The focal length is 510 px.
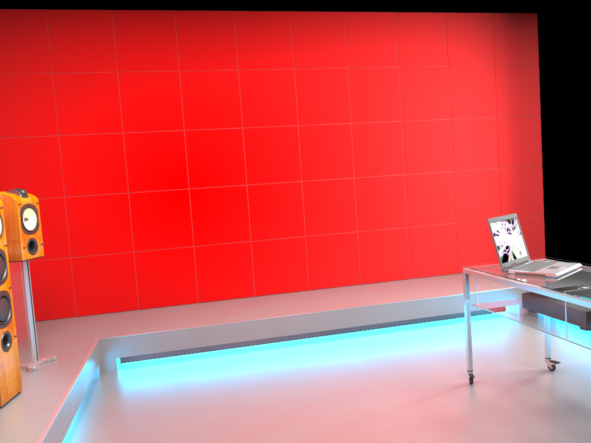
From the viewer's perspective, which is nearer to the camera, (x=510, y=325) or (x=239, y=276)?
(x=510, y=325)

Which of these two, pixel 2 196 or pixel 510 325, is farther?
pixel 510 325

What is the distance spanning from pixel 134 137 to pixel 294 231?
160 cm

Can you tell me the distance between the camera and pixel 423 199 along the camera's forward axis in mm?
4887

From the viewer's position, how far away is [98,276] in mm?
4275

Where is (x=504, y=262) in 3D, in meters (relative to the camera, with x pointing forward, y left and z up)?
(2.67, -1.09, -0.22)

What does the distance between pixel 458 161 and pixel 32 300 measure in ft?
12.5

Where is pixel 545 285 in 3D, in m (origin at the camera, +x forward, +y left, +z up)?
(2.30, -1.12, -0.29)

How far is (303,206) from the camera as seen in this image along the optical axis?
463 cm

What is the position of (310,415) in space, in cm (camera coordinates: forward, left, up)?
(270, -8, -103)

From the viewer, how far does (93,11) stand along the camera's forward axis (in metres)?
4.16

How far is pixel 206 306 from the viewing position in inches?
171

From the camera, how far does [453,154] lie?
194 inches

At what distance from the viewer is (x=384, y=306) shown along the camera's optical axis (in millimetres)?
3992

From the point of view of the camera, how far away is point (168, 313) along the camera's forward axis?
13.6ft

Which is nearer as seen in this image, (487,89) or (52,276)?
(52,276)

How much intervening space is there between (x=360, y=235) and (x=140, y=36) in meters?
2.57

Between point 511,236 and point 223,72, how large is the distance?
9.12 feet

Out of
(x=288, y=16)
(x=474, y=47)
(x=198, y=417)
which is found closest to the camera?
(x=198, y=417)

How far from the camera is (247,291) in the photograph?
456cm

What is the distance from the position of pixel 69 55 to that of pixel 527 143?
4290mm

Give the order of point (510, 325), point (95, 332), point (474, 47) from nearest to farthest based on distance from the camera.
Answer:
point (95, 332)
point (510, 325)
point (474, 47)

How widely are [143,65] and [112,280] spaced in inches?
71.4
